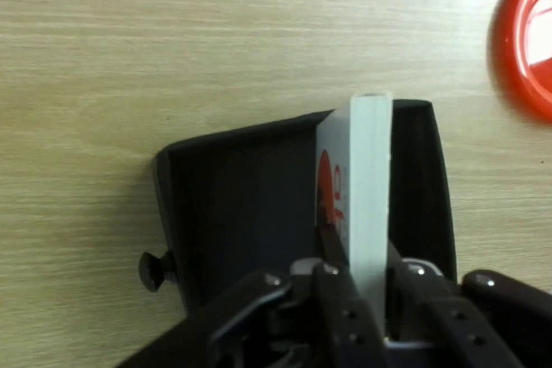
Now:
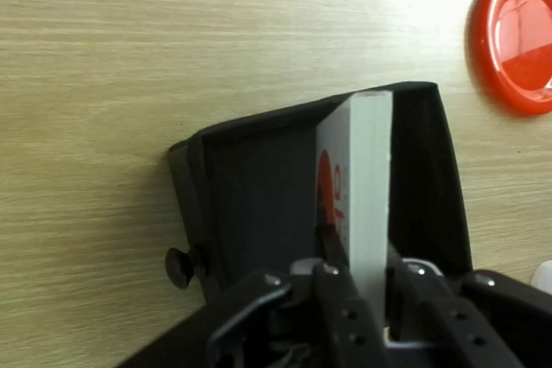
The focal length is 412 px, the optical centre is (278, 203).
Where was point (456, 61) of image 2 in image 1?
[474, 61]
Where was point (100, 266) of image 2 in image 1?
[82, 250]
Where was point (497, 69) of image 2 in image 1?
[522, 71]
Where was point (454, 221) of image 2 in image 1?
[442, 234]
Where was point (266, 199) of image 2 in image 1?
[249, 197]
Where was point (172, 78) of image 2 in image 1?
[161, 73]
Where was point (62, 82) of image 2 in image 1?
[53, 75]
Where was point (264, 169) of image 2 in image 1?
[249, 167]
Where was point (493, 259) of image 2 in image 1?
hidden
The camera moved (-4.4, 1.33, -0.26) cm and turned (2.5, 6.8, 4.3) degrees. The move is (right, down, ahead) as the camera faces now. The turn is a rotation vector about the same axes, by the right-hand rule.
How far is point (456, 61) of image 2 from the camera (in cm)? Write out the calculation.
Match in image 1: (474, 61)
Lens distortion: small
Without the rotation = (474, 61) rotated by (-2.5, -6.8, -4.3) degrees = (405, 75)
Parallax in x = 405 − 456 = -51 px
Pixels from centre = 405 − 278 = 127 px
Depth = (focal length × move right − pixels from centre × move ahead) / parallax = (412 × (-4.4) − 127 × (-0.26)) / (-51) = (-1812.8 − (-33.02)) / (-51) = -1779.78 / (-51) = 34.9 cm
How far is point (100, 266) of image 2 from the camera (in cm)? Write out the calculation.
Match in image 1: (82, 250)
Lens distortion: small
Without the rotation = (82, 250) rotated by (-2.5, -6.8, -4.3) degrees = (22, 290)
Parallax in x = 22 − 100 = -78 px
Pixels from centre = 22 − 278 = -256 px
Depth = (focal length × move right − pixels from centre × move ahead) / parallax = (412 × (-4.4) − (-256) × (-0.26)) / (-78) = (-1812.8 − 66.56) / (-78) = -1879.36 / (-78) = 24.1 cm
